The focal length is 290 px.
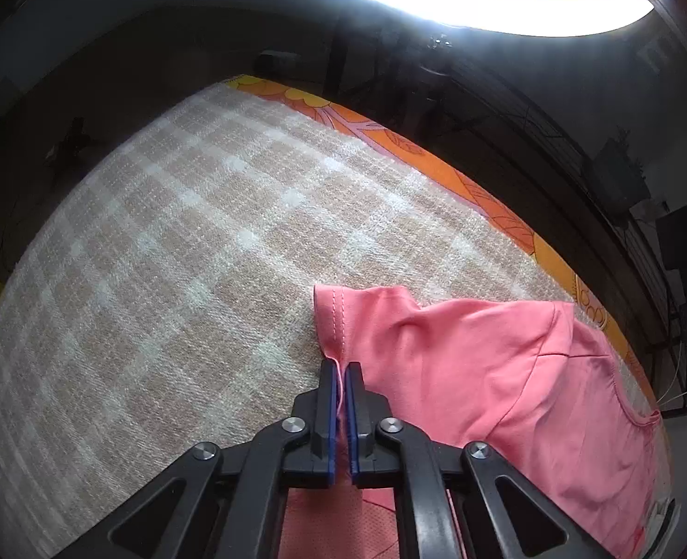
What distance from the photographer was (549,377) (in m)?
0.115

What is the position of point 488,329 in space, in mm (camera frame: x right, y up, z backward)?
(76, -25, -134)

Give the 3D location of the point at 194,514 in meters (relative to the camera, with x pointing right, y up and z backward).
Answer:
(-0.031, -0.050, -0.039)

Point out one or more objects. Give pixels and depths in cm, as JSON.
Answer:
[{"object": "orange patterned sheet", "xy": [472, 185], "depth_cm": 19.0}, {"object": "blanket", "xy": [170, 231], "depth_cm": 14.3}]

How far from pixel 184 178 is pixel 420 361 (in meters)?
0.178

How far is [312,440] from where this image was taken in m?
0.072

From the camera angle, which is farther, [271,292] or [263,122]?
[263,122]

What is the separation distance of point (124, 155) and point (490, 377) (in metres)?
0.288

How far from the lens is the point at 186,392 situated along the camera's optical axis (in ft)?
0.371

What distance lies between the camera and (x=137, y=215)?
5.64 inches

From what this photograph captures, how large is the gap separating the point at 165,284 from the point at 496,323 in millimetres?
177

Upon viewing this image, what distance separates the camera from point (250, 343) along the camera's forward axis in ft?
0.419

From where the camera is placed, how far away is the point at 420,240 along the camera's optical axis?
163 millimetres

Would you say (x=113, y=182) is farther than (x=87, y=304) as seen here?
Yes

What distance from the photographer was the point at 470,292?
6.05 inches

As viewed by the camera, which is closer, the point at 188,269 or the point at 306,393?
the point at 306,393

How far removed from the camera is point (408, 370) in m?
0.125

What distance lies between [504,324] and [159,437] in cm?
18.5
